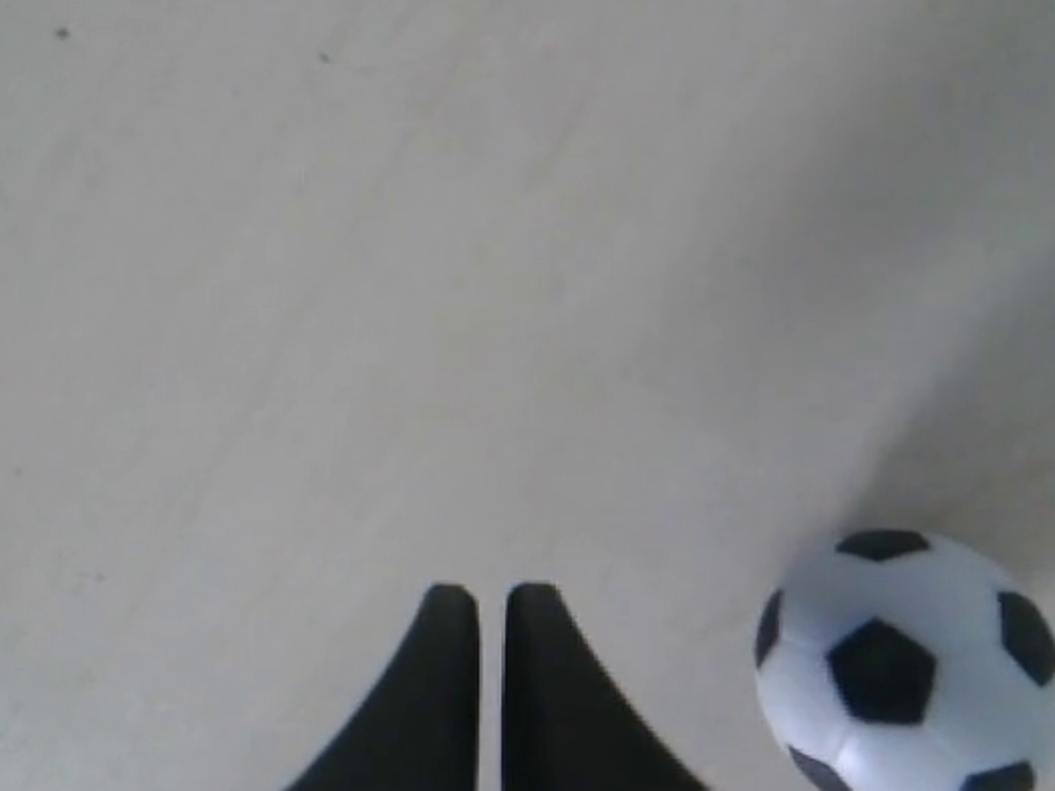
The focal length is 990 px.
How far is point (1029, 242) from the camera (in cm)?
12.8
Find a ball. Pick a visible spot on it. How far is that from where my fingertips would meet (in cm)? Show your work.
Where the fingertips would meet: at (494, 656), depth: about 12.0 cm
Ball: at (905, 683), depth: about 11.0 cm
Ahead = object depth - fingertip depth = 11.0 - 12.0 = -1.0 cm
Right of the fingertips: about 4.5 cm
Down from the fingertips: about 0.0 cm
Distance = sqrt(ahead^2 + right^2 + down^2) = sqrt((-1.0)^2 + 4.5^2 + 0.0^2) = 4.6 cm
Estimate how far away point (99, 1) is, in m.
0.133
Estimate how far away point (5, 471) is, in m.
0.152
